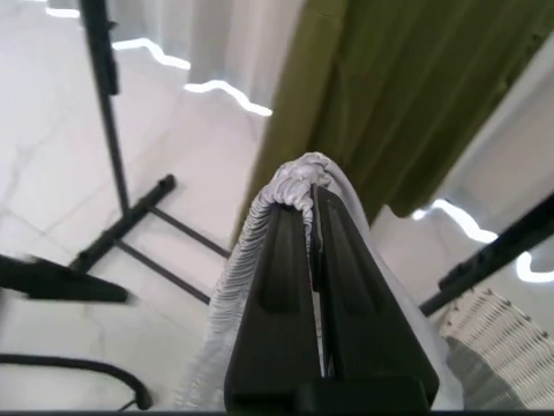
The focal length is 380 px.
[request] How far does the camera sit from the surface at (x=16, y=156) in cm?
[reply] 110.9 cm
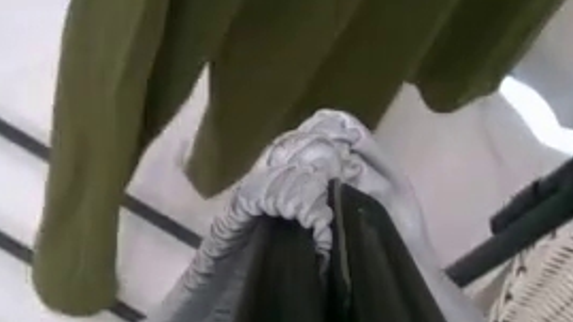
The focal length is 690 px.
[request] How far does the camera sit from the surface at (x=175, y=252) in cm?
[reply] 95.1 cm
